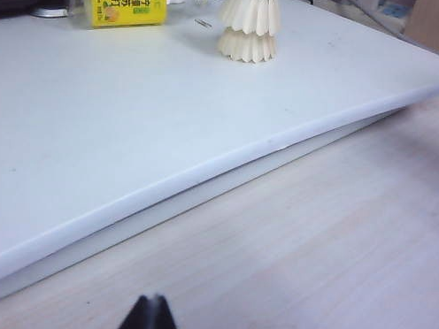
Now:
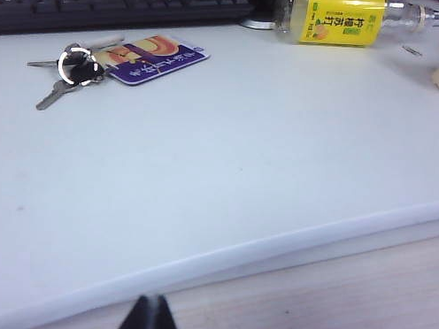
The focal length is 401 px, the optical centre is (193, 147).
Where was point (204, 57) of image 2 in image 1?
out of view
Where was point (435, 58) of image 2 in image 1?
[219, 27]
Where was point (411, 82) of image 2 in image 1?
[199, 53]
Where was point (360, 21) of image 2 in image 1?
[146, 0]
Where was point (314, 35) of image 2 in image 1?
[106, 18]
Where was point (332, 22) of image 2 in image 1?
[119, 3]
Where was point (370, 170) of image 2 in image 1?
[152, 143]
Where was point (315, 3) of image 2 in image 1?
out of view
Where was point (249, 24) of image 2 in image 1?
[40, 13]
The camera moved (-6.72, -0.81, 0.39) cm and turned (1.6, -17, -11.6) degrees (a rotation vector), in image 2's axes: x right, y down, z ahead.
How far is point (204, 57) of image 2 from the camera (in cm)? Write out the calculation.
Same point in image 1: out of view, so can't triangulate
Estimated depth ≈ 40.1 cm
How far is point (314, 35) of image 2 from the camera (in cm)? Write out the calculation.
Same point in image 1: (106, 18)
Lens distortion: small
Without the rotation = (106, 18) rotated by (-1.6, 17, 11.6) degrees = (252, 29)
Parallax in x = 252 - 314 = -62 px
Pixels from centre = 252 - 193 = 59 px
Depth = (focal length × move right - pixels from centre × move ahead) / parallax = (401 × (-6.72) - 59 × 0.39) / (-62) = (-2694.72 - 23.01) / (-62) = -2717.73 / (-62) = 43.8 cm
